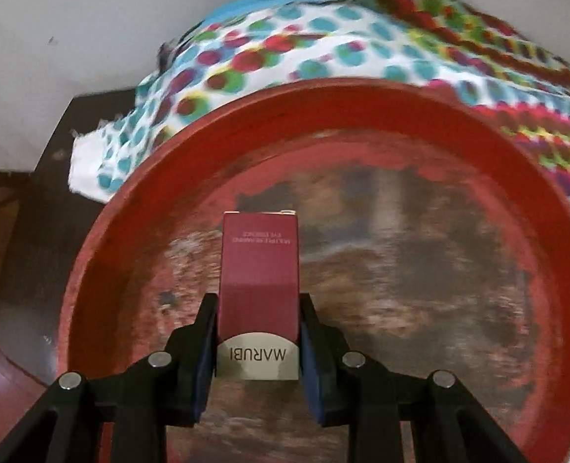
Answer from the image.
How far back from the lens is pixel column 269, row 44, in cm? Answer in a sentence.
The camera sees pixel column 269, row 44 at a depth of 20.2cm.
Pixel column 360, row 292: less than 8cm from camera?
no
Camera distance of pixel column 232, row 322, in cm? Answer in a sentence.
The distance from the camera to pixel column 232, row 322 is 9.9cm.
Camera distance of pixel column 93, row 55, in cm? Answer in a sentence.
Pixel column 93, row 55 has a depth from the camera of 36.1cm.
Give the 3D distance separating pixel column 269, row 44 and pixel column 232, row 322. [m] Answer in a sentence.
Measured point to point, pixel column 269, row 44 and pixel column 232, row 322 are 0.204m apart.
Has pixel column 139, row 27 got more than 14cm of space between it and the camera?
yes
